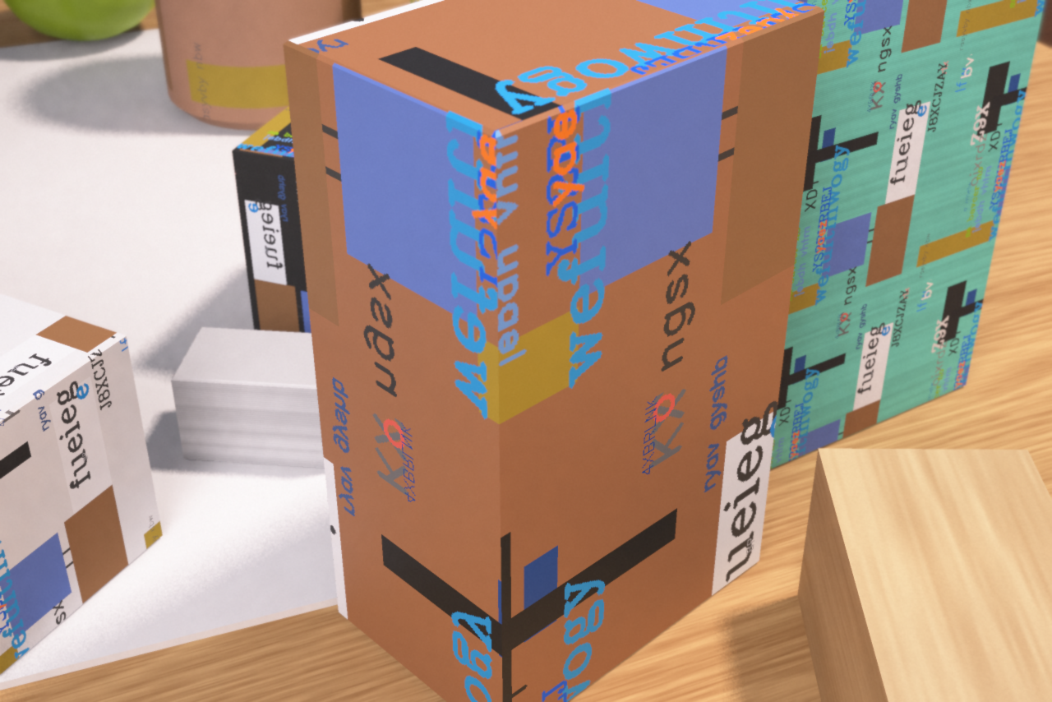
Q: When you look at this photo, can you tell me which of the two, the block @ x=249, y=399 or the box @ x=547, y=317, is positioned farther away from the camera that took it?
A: The block.
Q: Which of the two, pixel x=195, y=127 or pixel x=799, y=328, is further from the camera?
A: Pixel x=195, y=127.
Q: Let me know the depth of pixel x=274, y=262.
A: 42.7 cm.
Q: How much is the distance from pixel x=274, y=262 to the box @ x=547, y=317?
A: 18.3 cm.
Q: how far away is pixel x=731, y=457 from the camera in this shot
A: 33.6 cm.
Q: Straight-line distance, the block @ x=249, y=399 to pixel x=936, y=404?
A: 20.8 cm.
